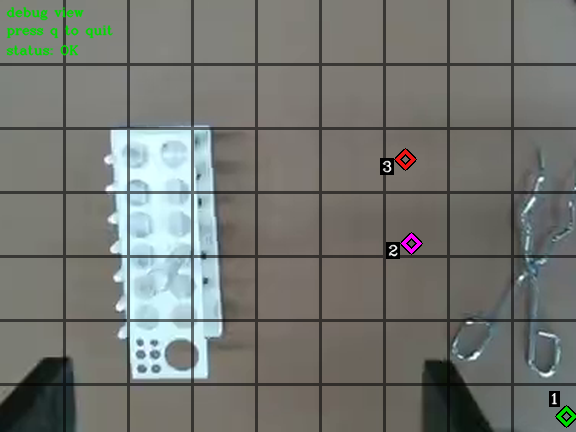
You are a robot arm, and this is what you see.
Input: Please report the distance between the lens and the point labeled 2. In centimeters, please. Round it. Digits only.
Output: 61
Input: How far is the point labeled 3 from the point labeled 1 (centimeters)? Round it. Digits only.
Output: 33
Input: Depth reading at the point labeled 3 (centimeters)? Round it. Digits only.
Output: 59
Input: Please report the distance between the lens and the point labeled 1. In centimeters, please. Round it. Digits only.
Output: 65
